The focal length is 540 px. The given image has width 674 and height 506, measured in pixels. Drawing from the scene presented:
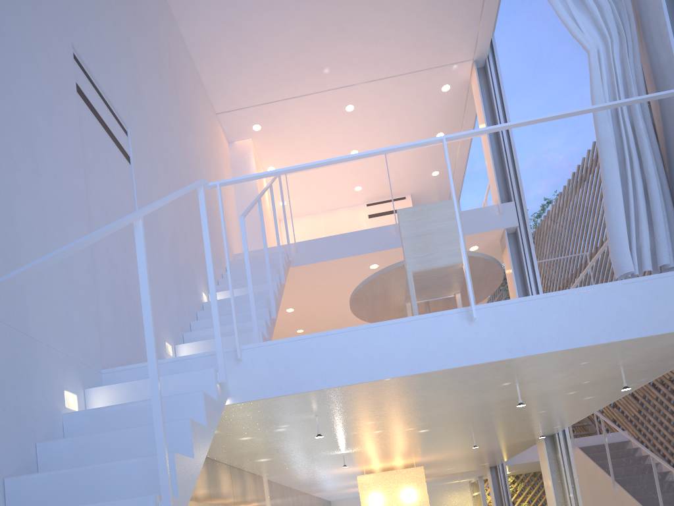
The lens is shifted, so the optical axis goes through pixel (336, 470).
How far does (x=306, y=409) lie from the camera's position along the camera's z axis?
1737 millimetres

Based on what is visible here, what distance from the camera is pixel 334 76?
3.51m

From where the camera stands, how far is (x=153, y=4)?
2.62 m

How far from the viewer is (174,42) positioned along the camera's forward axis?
2896mm

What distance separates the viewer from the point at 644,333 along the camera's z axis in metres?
1.44

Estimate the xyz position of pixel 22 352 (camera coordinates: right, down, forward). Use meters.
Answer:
(-0.72, -0.27, 1.24)

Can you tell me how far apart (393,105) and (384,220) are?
1.11 m

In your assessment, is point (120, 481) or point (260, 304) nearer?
point (120, 481)

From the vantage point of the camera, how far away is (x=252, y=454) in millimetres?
2469

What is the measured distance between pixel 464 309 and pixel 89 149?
131 centimetres

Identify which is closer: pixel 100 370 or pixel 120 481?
pixel 120 481

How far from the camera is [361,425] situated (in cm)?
215

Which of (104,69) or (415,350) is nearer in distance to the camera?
(415,350)

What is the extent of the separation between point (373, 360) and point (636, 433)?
14.6ft

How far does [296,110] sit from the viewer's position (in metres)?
3.75

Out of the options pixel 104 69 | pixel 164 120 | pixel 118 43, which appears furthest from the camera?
pixel 164 120

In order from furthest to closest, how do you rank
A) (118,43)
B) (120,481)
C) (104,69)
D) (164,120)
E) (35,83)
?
1. (164,120)
2. (118,43)
3. (104,69)
4. (35,83)
5. (120,481)

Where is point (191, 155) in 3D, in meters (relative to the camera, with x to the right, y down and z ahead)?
(-0.78, -1.69, 2.91)

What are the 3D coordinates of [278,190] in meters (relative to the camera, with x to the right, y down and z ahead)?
(-0.49, -2.37, 4.57)

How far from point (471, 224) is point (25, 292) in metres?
2.90

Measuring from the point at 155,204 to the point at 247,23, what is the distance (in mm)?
2797

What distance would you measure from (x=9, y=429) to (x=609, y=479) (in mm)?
4522

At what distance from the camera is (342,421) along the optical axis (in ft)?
6.62
